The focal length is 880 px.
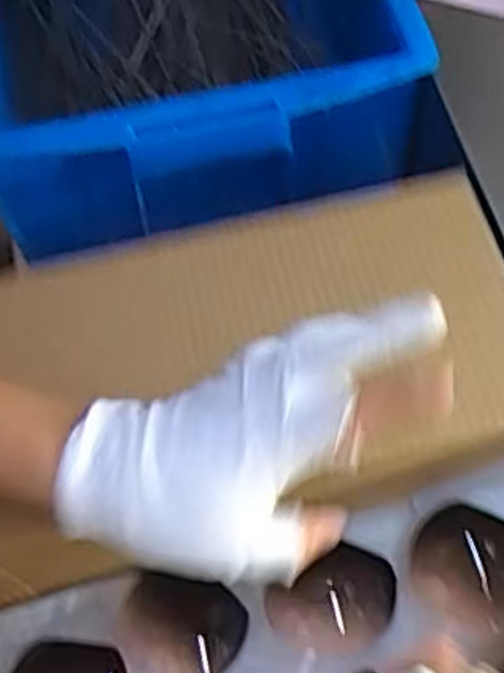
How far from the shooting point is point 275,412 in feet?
1.20

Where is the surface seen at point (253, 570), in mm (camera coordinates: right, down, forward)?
(1, 95, 364)

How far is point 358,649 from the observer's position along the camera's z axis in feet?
1.50

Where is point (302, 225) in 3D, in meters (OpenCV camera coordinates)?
(0.029, -0.063, 0.497)

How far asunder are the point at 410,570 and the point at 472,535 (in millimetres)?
41

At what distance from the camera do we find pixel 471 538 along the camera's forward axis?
0.48m

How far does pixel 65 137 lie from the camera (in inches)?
20.85

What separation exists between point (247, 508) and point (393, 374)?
7.9 cm

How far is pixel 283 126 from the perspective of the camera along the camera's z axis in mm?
539

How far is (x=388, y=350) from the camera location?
1.181ft

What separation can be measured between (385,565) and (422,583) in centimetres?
2.1

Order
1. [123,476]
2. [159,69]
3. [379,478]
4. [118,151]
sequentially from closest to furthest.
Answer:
1. [123,476]
2. [379,478]
3. [118,151]
4. [159,69]

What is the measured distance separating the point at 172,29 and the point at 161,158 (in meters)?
0.20

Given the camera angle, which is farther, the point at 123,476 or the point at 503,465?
the point at 503,465

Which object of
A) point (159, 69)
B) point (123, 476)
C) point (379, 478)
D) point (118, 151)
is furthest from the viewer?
point (159, 69)

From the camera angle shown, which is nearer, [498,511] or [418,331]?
[418,331]

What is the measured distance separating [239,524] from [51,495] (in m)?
0.08

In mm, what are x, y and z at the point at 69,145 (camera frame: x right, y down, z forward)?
(-107, -113, 531)

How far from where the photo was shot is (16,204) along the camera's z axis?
0.58 meters

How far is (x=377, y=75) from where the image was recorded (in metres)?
0.54

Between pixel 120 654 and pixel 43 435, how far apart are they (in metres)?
0.16

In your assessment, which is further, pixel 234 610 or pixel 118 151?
pixel 118 151

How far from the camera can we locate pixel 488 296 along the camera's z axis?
46.1cm
